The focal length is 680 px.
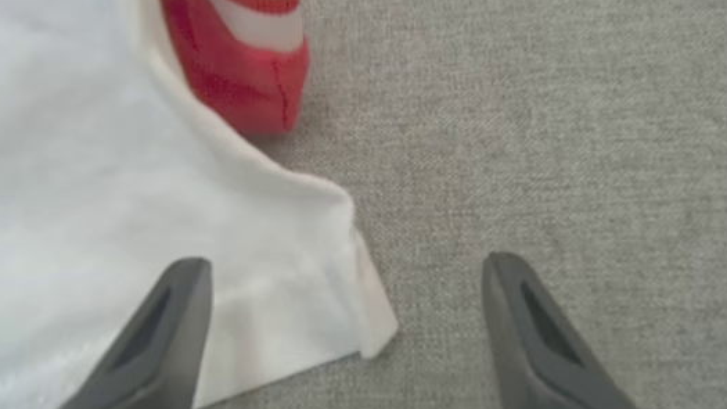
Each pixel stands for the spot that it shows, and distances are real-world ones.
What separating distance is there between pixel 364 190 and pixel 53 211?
0.06 m

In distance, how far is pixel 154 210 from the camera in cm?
11.6

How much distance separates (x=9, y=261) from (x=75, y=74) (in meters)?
0.03

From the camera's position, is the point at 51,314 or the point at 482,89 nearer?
the point at 51,314

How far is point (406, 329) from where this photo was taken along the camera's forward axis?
11.3 cm

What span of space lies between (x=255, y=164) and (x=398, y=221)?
30 mm

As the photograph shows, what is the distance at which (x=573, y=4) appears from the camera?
0.16 metres

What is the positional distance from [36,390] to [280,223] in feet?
0.16

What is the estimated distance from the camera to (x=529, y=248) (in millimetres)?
120

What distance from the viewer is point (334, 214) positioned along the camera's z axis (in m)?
0.12

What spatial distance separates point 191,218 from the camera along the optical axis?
11.6 centimetres

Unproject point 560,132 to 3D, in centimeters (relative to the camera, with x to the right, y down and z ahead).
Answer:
(3.9, -1.4, 13.6)

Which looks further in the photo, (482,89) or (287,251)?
(482,89)

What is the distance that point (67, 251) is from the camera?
0.12 m

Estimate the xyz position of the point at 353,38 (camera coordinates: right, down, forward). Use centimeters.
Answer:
(-0.2, -3.9, 16.4)

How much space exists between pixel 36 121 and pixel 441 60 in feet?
0.28

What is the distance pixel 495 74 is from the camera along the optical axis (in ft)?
0.49

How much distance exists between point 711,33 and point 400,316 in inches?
3.72

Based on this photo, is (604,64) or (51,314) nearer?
(51,314)

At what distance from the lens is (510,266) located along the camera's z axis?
104 mm

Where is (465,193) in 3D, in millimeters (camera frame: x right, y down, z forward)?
(20, -2, 129)
